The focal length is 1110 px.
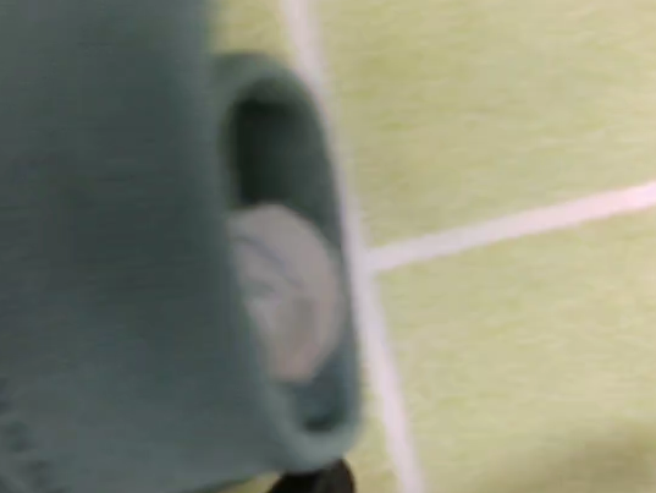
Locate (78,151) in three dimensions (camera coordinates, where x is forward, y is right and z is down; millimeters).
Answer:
(103, -22, -8)

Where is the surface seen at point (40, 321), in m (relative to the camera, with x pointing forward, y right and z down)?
(0.106, -0.025, 0.007)

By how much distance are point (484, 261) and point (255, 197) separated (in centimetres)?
2.7

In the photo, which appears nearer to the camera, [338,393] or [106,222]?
[106,222]

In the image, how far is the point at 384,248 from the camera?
0.129 m

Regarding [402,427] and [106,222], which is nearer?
[106,222]

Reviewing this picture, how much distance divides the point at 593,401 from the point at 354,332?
3.0 cm

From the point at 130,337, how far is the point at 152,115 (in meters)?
0.020

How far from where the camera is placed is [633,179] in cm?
12.5

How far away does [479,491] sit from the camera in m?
0.135

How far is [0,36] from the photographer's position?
0.103 meters

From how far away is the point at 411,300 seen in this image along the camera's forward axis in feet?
0.427

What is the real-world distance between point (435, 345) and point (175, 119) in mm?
45

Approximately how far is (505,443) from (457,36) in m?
0.049

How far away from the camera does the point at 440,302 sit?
0.427 ft

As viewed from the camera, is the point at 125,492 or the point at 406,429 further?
the point at 406,429

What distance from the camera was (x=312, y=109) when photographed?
0.401ft

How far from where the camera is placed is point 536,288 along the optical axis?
129 millimetres

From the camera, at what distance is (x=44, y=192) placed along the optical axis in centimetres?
10.4

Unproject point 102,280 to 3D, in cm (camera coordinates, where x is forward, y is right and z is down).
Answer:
(10.5, -2.0, 0.3)

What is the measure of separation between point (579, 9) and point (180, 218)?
51 mm
